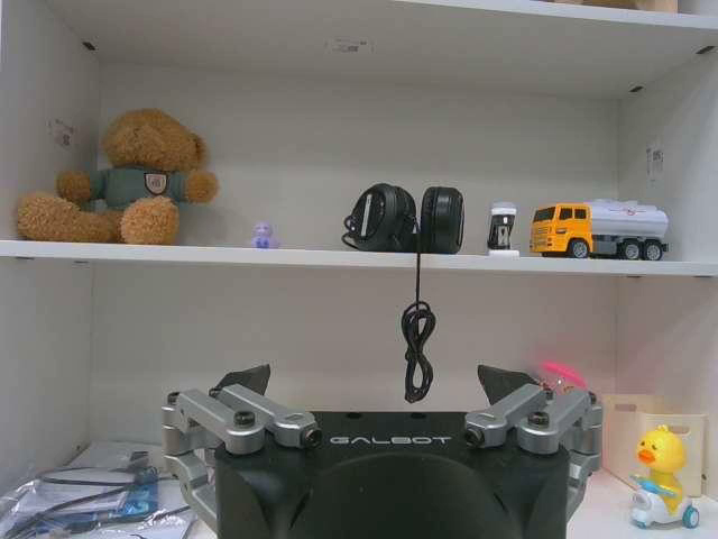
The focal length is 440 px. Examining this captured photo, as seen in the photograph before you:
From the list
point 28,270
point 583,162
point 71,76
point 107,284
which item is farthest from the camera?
point 583,162

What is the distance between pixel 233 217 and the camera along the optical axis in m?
0.77

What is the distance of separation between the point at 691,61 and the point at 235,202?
777 millimetres

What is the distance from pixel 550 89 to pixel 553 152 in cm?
11.4

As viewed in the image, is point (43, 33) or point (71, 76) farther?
point (71, 76)

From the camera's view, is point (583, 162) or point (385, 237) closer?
point (385, 237)

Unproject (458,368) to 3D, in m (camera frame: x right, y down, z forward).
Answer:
(0.191, 0.176, 0.805)

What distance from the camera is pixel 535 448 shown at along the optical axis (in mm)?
123

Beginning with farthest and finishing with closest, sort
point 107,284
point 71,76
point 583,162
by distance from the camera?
1. point 583,162
2. point 107,284
3. point 71,76

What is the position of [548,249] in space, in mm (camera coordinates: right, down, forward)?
(291, -35, 658)

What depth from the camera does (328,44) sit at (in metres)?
0.67

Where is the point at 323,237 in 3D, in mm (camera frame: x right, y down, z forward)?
(-54, -63, 784)

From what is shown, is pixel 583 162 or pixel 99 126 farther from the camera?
pixel 583 162

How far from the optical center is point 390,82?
0.79m

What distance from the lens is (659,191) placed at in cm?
74.8

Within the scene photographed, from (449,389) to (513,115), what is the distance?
20.70 inches

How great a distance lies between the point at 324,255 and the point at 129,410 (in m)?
0.47

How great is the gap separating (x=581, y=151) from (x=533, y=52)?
25.4 cm

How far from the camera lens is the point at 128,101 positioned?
747mm

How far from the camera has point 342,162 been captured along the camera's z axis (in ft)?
2.58

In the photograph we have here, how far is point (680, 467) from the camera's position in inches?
22.34

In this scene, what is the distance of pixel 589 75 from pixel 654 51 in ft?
0.32

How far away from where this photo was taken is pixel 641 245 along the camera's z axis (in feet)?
2.20
